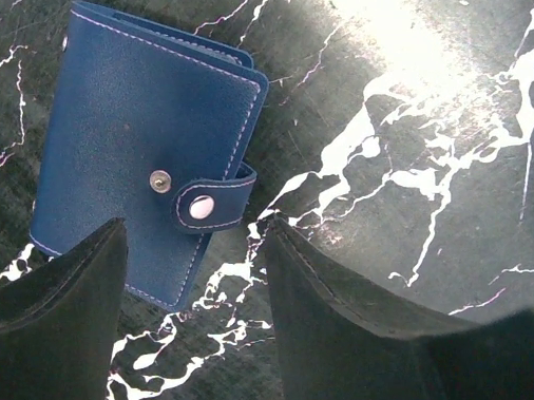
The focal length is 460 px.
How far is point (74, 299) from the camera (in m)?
0.084
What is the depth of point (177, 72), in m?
0.161
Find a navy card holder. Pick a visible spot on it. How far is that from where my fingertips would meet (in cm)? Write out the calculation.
Where the fingertips would meet: pixel (175, 221), depth ≈ 14.9 cm
Navy card holder: pixel (160, 91), depth ≈ 16.5 cm
Ahead = object depth − fingertip depth = 16.5 − 14.9 = 1.6 cm
Right of the fingertips ≈ -0.6 cm
Down from the fingertips ≈ -4.5 cm
Straight-line distance = √(ahead² + right² + down²) = √(1.6² + (-0.6)² + (-4.5)²) = 4.8 cm
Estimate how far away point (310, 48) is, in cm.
17.2
